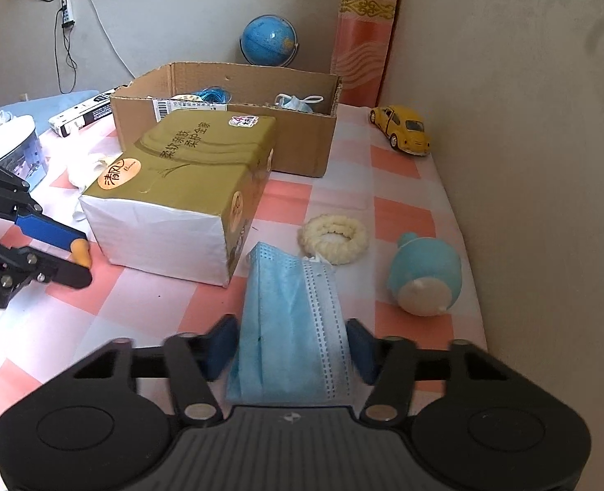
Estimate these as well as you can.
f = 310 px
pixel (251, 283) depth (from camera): 15.2 cm
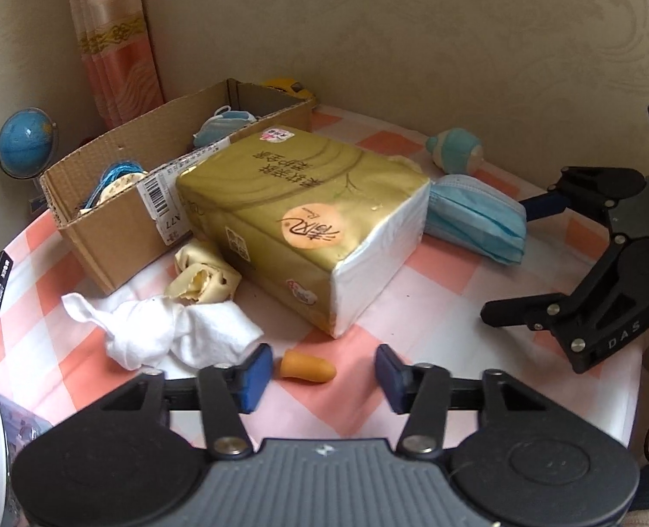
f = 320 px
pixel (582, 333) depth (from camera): 11.2 cm
